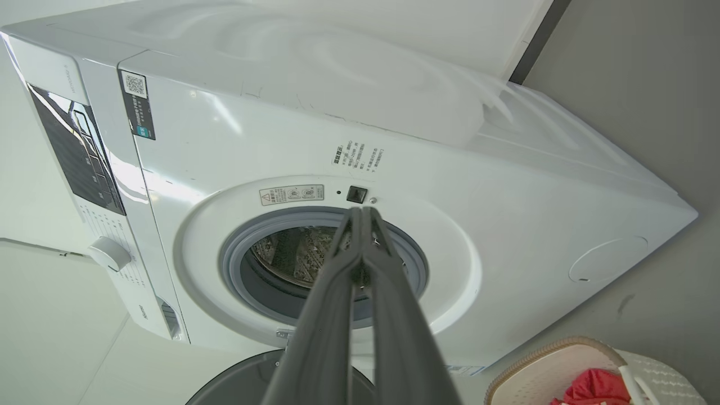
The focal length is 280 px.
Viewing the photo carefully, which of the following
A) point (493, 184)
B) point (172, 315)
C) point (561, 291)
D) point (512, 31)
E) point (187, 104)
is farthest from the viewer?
point (512, 31)

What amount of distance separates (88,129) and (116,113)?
4.9cm

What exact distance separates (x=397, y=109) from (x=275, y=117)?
141 mm

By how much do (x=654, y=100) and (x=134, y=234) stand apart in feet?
2.814

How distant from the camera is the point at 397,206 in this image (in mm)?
357

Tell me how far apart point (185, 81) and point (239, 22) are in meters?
0.283

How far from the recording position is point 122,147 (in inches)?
11.23

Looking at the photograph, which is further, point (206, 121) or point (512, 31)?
point (512, 31)

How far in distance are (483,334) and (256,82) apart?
23.67 inches

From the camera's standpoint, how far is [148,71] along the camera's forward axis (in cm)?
23.8

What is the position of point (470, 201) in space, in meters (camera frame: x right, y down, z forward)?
(0.133, 0.002, 0.326)

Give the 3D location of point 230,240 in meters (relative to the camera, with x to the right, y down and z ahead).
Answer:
(-0.185, 0.059, 0.400)

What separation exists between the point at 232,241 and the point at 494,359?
2.134 feet

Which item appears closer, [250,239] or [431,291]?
[250,239]

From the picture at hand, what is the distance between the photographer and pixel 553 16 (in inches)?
27.53

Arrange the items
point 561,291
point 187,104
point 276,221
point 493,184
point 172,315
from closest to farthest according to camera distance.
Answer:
point 187,104 → point 493,184 → point 276,221 → point 561,291 → point 172,315

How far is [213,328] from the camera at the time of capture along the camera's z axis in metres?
0.548

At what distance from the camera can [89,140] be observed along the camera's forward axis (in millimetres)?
284

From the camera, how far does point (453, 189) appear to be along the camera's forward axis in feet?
1.034

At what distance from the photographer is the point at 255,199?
0.350 metres

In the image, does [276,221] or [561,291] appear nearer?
[276,221]

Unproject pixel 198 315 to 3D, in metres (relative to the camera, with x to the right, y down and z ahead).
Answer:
(-0.299, 0.217, 0.512)

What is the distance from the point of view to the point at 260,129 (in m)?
0.269
